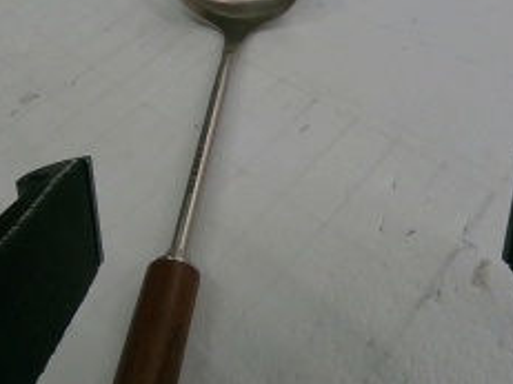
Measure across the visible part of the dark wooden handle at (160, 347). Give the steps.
Physical size ≈ 1.6 cm
Endpoints: (127, 338), (183, 354)
Apparent size = √((183 − 127)² + (354 − 338)²) = 58 px
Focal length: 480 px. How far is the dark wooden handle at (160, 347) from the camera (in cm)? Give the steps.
Distance from the camera = focal length × physical size / apparent size = 480 × 1.6 / 58 = 13.2 cm
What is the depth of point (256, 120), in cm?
20.0
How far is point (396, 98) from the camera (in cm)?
20.1
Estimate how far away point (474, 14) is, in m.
0.232
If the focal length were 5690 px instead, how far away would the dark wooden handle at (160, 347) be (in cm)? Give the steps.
Distance from the camera = focal length × physical size / apparent size = 5690 × 1.6 / 58 = 157.0 cm
